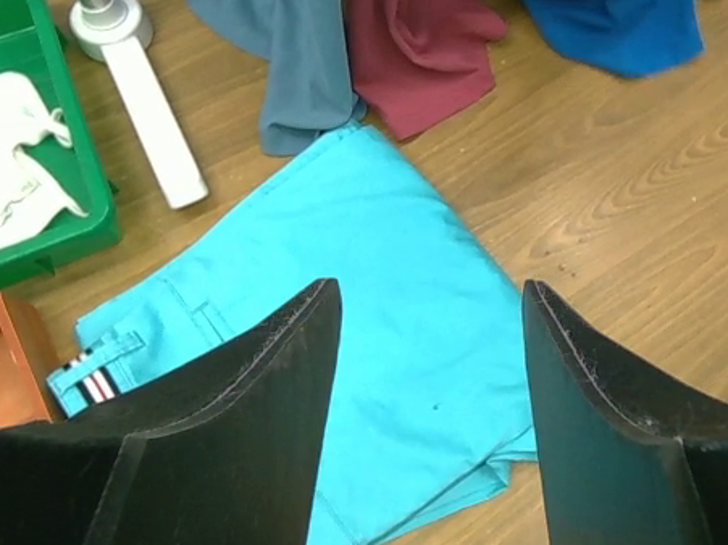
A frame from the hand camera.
1. In order to align with the turquoise garment at (430, 420), should the arm translate left or right?
Left.
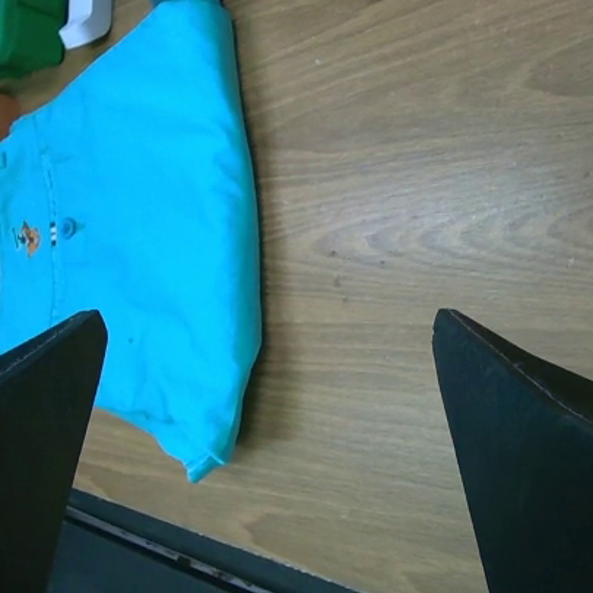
2. In order to align with the turquoise garment at (113, 205), should the arm translate left or right?
Left.
